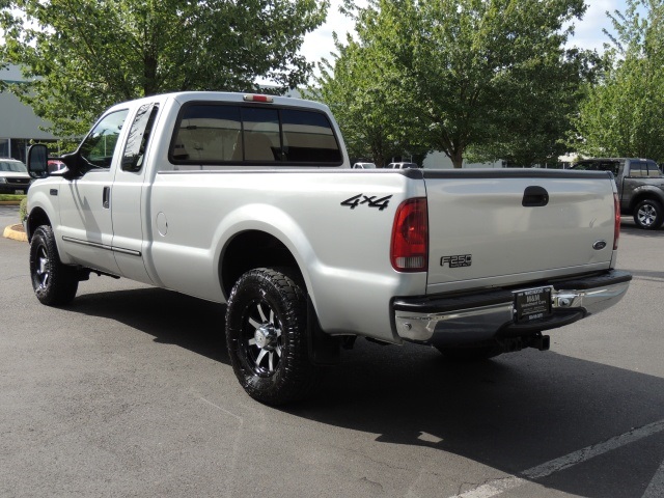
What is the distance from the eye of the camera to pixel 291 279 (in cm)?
447

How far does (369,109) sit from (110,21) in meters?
8.62

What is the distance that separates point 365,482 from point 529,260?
1.61 metres

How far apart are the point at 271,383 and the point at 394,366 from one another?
4.58ft

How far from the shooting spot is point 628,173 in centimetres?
1925

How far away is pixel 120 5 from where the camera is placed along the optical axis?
13.3m

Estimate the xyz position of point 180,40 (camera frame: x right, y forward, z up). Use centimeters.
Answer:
(-284, 1373, 389)

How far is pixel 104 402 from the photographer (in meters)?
4.65

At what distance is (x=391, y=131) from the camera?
2081 centimetres

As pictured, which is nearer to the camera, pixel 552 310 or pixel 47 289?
pixel 552 310

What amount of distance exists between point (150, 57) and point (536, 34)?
34.1 feet

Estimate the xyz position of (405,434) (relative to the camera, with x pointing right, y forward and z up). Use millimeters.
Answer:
(420, 4211, -1063)

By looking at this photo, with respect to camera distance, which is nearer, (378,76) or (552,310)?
(552,310)

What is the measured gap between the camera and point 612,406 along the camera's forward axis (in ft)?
15.6

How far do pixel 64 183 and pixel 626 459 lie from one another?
5.40 metres

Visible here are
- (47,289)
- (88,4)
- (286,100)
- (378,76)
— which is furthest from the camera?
(378,76)

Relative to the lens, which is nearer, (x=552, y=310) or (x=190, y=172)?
(x=552, y=310)

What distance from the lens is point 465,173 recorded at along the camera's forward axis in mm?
3900

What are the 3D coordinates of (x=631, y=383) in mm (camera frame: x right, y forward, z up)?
(2143, 5250, -962)

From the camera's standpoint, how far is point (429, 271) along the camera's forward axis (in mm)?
3783

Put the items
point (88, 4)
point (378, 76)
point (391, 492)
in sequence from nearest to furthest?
point (391, 492), point (88, 4), point (378, 76)

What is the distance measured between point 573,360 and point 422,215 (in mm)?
2801

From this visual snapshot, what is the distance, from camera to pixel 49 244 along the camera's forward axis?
722 cm
